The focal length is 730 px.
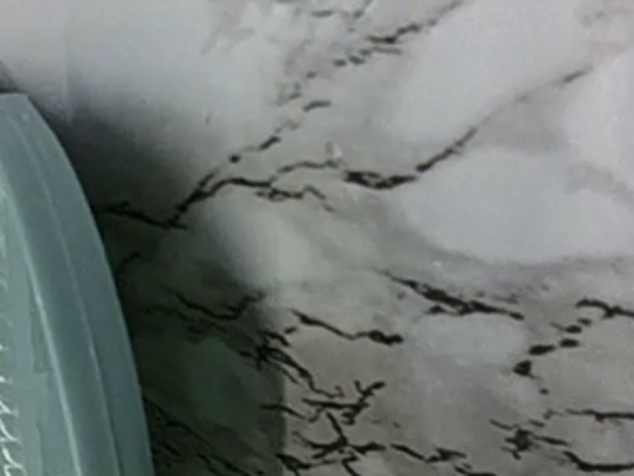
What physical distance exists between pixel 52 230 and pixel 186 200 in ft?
0.079

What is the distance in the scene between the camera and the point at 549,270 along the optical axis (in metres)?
0.076

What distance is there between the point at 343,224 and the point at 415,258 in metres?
0.010

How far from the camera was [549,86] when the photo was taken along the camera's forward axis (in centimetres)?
7.1

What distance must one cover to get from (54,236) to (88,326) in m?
0.012

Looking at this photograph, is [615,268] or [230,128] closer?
[615,268]

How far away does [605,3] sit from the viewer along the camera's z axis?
0.214 feet

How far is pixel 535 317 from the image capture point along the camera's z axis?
0.259 feet

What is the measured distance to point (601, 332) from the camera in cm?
7.5

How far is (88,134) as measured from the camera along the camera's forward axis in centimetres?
11.5

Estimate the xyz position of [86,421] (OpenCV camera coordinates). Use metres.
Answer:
(-0.028, 0.022, 0.084)

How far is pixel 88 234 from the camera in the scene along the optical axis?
0.290ft

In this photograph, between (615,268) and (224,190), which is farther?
(224,190)

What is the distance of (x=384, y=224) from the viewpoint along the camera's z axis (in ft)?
0.286

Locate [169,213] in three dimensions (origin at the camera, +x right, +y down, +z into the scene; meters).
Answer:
(-0.022, -0.004, 0.109)

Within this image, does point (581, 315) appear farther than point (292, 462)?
No

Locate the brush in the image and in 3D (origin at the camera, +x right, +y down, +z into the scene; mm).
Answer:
(52,351), at (-32, 14, 84)
